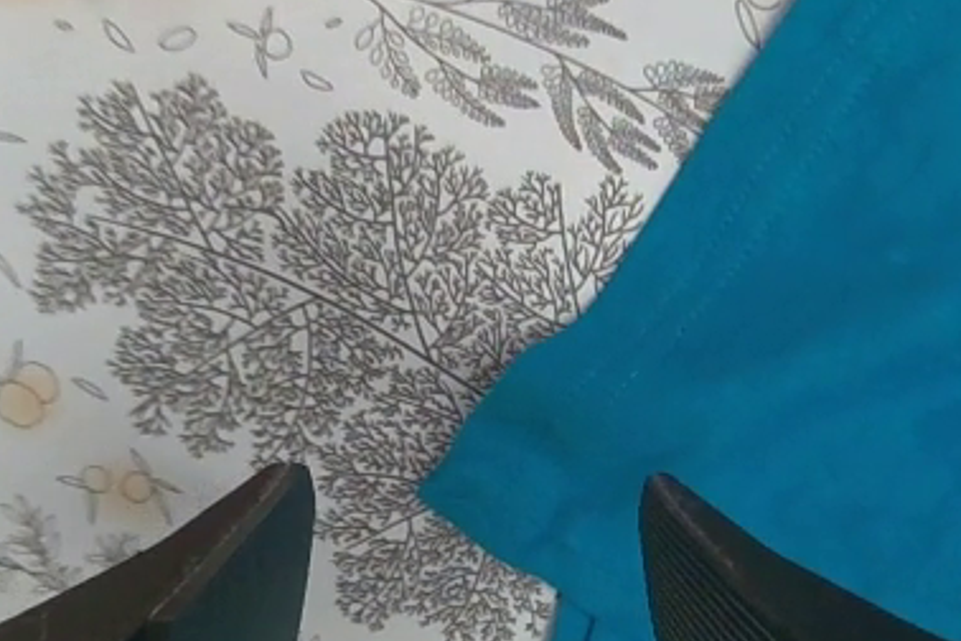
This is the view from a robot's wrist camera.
[request] fingertips to the teal cloth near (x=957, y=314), forward component along the tool axis only?
[reply] 5.2cm
[request] For alignment with the teal cloth, would you move the gripper left or right?
[reply] right
